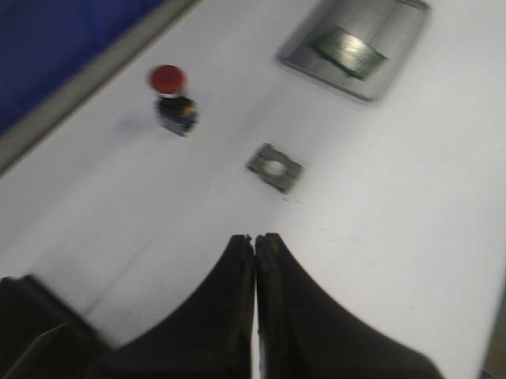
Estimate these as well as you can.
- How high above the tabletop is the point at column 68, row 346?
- About 1.3in.
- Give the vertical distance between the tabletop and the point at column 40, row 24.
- About 4.6in.
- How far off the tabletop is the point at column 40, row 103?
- About 1.5in.
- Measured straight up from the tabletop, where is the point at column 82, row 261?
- About 0.0in.
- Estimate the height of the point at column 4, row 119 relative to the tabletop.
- About 1.9in.
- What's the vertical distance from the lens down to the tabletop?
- About 14.4in.
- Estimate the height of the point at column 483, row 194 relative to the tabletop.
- About 0.0in.
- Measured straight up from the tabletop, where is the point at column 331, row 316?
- About 11.4in.
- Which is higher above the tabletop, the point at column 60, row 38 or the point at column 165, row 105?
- The point at column 60, row 38.
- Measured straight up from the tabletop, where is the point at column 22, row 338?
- About 1.3in.
